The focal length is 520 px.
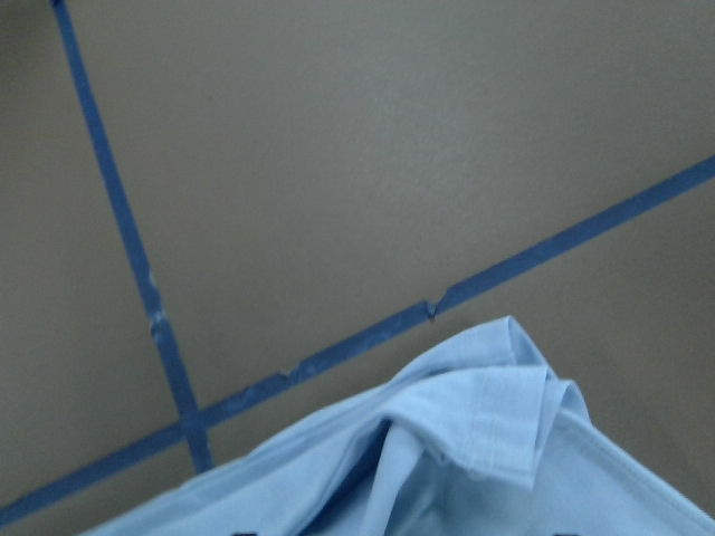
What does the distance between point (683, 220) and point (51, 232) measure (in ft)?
1.11

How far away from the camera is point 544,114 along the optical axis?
28.1 cm

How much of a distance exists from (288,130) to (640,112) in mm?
193

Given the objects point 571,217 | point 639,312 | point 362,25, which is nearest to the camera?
point 639,312

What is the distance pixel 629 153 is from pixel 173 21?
304 mm

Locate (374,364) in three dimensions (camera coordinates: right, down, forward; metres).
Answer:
(0.007, 0.046, 0.241)

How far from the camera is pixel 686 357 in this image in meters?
0.22

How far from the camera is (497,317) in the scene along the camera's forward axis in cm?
24.0

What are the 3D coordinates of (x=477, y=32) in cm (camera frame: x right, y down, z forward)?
(7.1, -14.1, 31.1)

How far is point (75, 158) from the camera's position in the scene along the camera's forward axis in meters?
0.32

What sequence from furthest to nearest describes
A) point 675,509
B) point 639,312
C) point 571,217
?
point 571,217 → point 639,312 → point 675,509

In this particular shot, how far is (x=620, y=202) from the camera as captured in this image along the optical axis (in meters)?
0.25

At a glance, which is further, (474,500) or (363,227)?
(363,227)

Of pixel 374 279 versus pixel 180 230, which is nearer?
pixel 374 279

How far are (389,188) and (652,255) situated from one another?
0.13 metres

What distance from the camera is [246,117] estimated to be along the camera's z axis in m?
0.31

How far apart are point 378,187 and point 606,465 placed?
167mm

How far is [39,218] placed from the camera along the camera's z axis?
30.7cm

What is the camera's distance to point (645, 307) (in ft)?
0.76

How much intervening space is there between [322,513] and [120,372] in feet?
0.41

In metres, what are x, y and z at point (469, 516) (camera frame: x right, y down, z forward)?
(0.043, 0.098, 0.202)

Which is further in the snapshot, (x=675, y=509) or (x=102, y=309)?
(x=102, y=309)

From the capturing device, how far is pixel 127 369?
0.848 feet
